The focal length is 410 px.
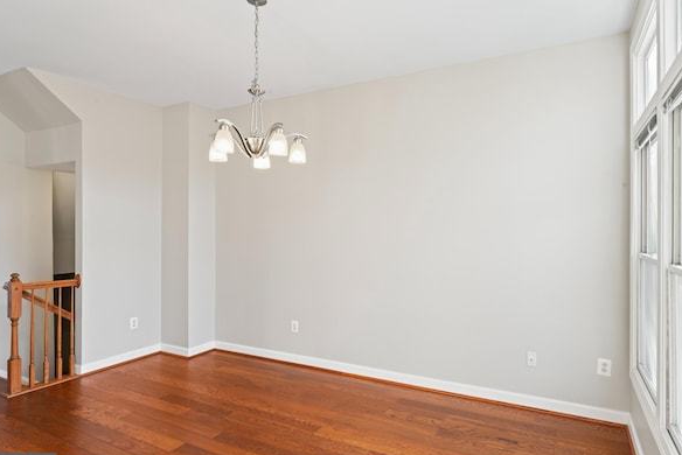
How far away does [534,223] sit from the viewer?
117 inches

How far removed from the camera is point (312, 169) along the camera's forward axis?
3950 millimetres

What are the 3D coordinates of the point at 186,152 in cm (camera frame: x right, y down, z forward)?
(-162, -79, 433)

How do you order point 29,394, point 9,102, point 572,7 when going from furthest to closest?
point 9,102 > point 29,394 > point 572,7

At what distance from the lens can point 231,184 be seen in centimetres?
447

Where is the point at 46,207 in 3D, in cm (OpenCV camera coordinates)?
(-318, -22, 448)

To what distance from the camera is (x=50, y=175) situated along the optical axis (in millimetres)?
4536

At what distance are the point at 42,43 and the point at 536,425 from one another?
439cm

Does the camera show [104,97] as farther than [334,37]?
Yes

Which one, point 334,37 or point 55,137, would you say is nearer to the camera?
point 334,37

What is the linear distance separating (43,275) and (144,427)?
2.69m

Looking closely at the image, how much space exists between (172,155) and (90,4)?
207 cm

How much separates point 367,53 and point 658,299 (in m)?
2.43

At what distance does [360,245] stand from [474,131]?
1366 mm

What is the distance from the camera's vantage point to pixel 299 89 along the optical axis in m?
3.91

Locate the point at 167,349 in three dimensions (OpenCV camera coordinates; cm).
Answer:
(-187, 132, 445)

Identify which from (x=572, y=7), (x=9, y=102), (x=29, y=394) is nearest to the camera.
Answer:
(x=572, y=7)

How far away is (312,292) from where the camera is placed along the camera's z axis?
13.0ft

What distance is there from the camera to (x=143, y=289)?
4352 millimetres

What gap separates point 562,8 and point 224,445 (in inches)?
133

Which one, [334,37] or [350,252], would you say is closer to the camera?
[334,37]

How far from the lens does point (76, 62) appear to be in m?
3.33

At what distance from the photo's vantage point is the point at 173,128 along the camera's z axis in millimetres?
4433
